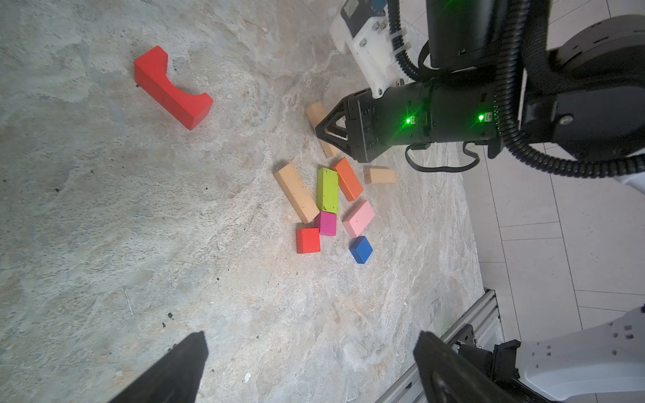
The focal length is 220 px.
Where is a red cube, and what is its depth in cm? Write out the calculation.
Position in the image: (307, 235)
Opposite edges: (307, 228), (308, 252)
Size in pixels = √((308 - 307)² + (252 - 228)²) = 24 px
Real size ≈ 3.0 cm
Distance = focal length · real size / size in pixels = 220 · 3.0 / 24 = 27.5 cm
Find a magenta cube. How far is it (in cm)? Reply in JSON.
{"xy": [326, 219], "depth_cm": 31.8}
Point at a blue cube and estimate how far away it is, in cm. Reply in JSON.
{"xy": [361, 249], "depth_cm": 35.3}
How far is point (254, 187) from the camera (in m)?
0.277
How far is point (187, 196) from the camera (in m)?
0.233
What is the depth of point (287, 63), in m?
0.333
